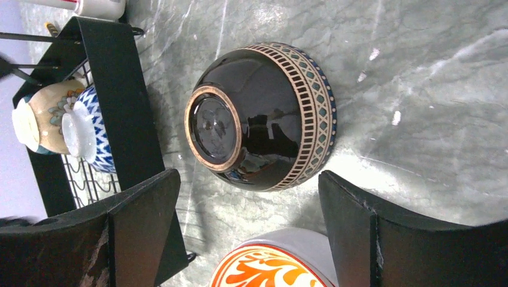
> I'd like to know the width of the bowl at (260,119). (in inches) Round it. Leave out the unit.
4
